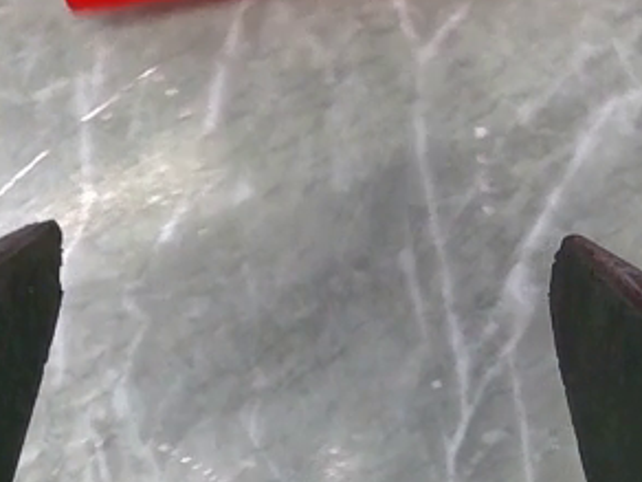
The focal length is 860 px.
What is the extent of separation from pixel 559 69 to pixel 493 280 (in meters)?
0.09

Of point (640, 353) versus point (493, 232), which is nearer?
point (640, 353)

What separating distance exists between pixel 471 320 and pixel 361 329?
4.2 centimetres

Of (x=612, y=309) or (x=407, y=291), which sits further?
(x=407, y=291)

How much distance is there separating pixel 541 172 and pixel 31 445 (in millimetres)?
212

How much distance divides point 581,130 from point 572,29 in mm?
40

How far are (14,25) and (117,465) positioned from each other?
163 mm

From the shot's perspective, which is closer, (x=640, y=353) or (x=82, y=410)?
(x=640, y=353)

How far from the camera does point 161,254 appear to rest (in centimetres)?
31.6

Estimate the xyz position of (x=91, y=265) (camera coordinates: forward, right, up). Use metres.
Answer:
(0.314, -0.083, -0.008)

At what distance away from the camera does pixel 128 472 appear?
0.32 metres

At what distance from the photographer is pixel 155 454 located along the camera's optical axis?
319 millimetres

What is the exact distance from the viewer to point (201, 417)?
320 millimetres

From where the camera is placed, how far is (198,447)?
320mm

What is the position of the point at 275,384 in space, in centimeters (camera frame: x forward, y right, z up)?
(32.2, -1.6, -5.1)

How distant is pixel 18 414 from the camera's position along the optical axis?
0.445 ft

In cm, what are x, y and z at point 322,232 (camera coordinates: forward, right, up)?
(32.1, 0.1, 0.4)

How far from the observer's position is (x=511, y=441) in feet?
1.09

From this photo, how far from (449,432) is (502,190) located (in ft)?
0.30

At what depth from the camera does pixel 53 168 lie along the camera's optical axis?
31.1 cm

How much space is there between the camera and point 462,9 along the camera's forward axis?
0.32 metres
